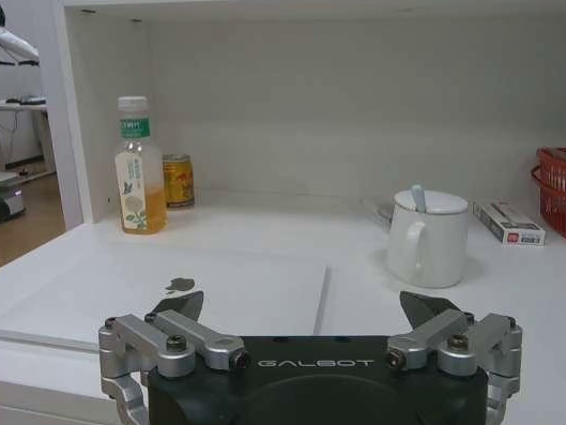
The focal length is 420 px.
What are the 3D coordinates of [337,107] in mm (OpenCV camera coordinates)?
(101, -193, 771)

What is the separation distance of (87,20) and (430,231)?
0.574 metres

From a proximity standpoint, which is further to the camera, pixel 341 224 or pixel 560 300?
pixel 341 224

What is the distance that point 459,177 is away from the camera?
77.0cm

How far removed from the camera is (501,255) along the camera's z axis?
574 millimetres

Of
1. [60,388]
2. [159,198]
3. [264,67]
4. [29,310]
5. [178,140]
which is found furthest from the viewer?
[178,140]

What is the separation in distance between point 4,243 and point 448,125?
8.406 feet

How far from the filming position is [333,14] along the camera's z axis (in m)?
0.645

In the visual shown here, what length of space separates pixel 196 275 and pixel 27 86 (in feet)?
14.129

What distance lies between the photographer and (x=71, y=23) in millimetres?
591

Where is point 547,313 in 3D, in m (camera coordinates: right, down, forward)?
(0.276, 0.105, 0.440)

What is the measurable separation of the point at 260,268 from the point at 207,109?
0.430 metres

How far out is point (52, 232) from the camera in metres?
2.572

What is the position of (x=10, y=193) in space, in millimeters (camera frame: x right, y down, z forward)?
(-1790, -127, 2737)

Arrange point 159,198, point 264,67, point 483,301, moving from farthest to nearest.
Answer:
point 264,67
point 159,198
point 483,301

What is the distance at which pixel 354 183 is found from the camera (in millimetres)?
812

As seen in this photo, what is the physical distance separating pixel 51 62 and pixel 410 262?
2.690ft

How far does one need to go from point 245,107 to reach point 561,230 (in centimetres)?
57.2

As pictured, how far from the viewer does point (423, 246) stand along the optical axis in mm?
475

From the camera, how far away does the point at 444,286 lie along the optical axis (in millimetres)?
487

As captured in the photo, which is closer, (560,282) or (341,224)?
(560,282)

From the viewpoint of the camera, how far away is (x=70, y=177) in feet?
3.063
